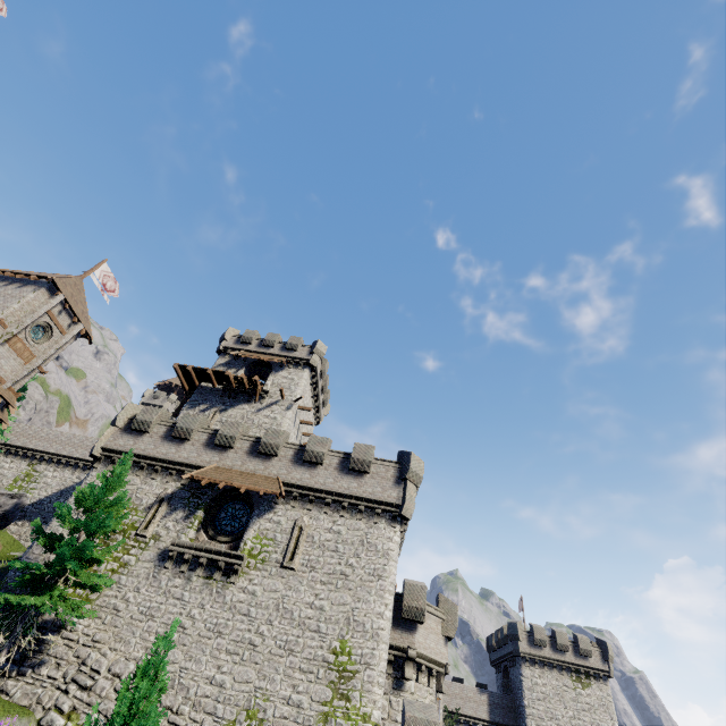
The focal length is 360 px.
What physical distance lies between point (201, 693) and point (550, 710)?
42.7 m

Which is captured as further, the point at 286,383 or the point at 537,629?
the point at 537,629

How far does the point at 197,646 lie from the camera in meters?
16.8

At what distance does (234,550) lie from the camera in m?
20.1

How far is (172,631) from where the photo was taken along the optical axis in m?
11.2

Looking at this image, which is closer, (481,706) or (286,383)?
(286,383)

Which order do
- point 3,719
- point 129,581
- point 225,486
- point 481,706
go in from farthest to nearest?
point 481,706
point 225,486
point 129,581
point 3,719

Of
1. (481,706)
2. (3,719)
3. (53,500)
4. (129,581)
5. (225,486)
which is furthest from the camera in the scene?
(481,706)

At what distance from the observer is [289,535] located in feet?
66.7

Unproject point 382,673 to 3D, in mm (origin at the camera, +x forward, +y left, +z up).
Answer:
(16406, -897, -14022)

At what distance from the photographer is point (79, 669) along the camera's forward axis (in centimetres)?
1558

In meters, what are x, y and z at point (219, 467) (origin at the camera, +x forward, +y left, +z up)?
(22.66, 8.96, -6.55)

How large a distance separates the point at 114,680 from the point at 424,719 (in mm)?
13080

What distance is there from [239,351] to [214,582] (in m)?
24.0

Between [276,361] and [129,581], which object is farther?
[276,361]

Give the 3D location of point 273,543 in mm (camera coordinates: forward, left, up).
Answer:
(20000, 4906, -9969)

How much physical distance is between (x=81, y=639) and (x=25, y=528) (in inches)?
949

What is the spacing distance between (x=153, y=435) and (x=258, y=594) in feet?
41.6

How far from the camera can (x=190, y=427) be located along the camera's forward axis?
24.2 meters

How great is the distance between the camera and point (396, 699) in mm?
19109

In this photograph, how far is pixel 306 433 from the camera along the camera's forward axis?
3797 centimetres

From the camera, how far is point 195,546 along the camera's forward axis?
19.3 m

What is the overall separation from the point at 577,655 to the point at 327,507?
42.4 meters
